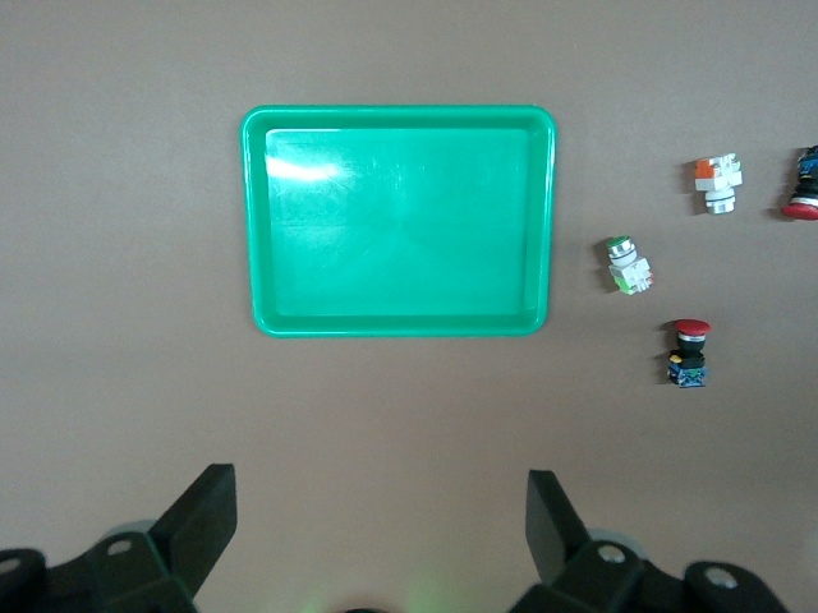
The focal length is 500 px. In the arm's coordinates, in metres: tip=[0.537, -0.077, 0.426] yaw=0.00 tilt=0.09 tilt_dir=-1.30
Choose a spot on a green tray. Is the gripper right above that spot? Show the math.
Green tray: at (399, 220)
Going straight down, the gripper lands at: (395, 302)
Error right in the image ≈ 0.007 m
Error up in the image ≈ 0.096 m
Image right, in the arm's axes = (cos(yaw), sin(yaw)) = (cos(0.00), sin(0.00)) = (1.000, 0.000)
Image up, in the arm's axes = (-sin(yaw), cos(yaw)) = (0.000, 1.000)
Move = error right × image right + error up × image up = 0.007 × (1.000, 0.000) + 0.096 × (0.000, 1.000) = (0.007, 0.096) m
New position = tip + move = (0.537, -0.077) + (0.007, 0.096) = (0.544, 0.019) m
Distance to move = √(0.007² + 0.096²) = 0.096 m
Lined up (within 0.02 m)? 0.096 ≥ 0.02, so no
